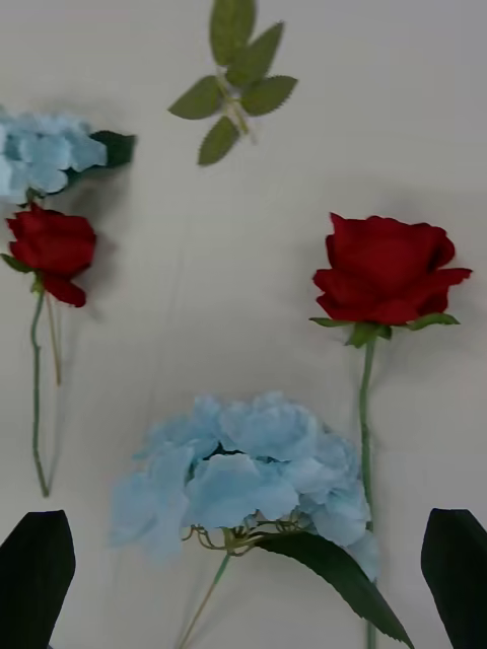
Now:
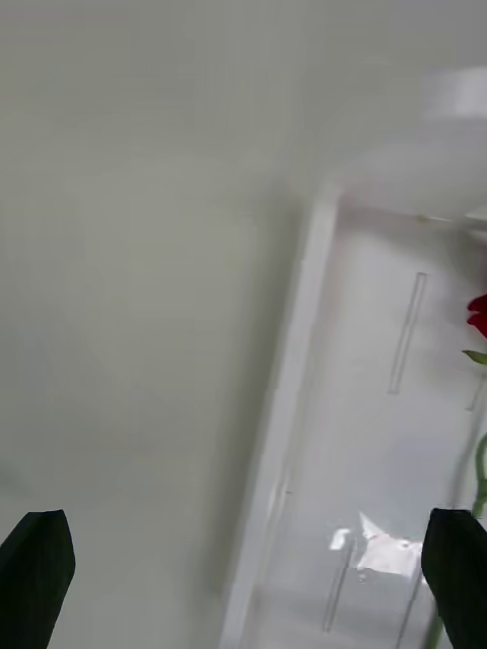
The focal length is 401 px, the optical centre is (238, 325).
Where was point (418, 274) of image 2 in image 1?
out of view
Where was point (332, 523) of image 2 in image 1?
out of view
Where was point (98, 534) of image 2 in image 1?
out of view
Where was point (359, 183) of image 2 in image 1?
out of view
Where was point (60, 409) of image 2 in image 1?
out of view
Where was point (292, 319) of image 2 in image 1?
out of view
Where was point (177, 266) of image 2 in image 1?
out of view
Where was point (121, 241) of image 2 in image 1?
out of view
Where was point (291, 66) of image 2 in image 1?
out of view
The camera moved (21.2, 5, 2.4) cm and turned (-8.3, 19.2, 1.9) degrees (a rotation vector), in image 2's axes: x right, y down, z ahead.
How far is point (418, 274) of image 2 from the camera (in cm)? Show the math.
Same point in image 1: out of view, so can't triangulate
Depth ≈ 23.8 cm
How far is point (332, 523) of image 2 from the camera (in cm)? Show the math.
Same point in image 1: out of view, so can't triangulate
Depth ≈ 26.7 cm
